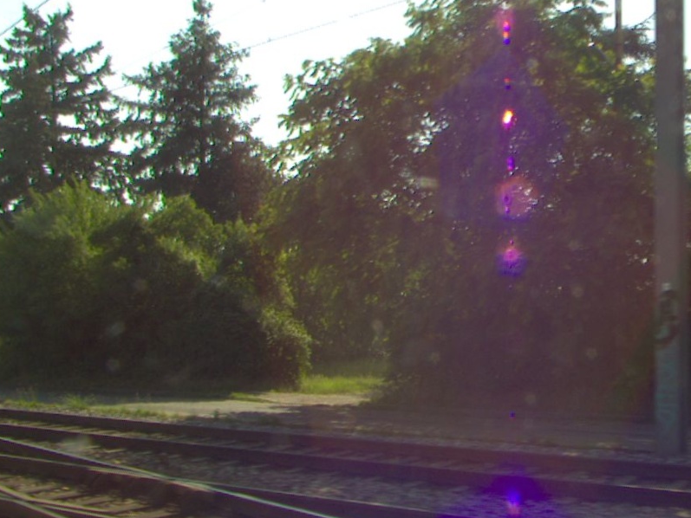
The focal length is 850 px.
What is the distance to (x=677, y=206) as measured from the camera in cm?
1028

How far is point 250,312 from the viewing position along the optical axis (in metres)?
28.9

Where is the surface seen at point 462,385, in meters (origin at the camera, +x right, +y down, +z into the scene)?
(2.92, 3.06, 21.02)

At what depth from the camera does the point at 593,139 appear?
20.0m

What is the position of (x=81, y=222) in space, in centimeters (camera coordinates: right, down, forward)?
(-927, -119, 3304)

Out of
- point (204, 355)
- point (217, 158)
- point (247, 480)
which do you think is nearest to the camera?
point (247, 480)

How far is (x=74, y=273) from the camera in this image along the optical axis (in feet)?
104

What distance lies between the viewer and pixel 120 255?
30950 millimetres

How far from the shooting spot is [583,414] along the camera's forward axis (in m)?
17.4

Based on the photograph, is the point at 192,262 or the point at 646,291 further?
the point at 192,262

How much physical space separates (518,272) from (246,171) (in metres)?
34.9

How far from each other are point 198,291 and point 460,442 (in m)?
17.1

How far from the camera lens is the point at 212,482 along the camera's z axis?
356 inches

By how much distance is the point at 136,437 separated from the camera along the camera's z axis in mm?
14651

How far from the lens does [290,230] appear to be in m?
21.6

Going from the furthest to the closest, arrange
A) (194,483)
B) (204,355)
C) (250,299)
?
(250,299) > (204,355) > (194,483)

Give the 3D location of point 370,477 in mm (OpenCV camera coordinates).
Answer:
(299, 2468, 9956)

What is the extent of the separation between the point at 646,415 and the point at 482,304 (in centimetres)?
405

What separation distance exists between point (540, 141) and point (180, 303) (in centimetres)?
1444

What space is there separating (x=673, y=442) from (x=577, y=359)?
8.30 metres

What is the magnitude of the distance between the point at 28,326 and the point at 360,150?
20.5 meters

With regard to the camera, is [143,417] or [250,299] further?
[250,299]
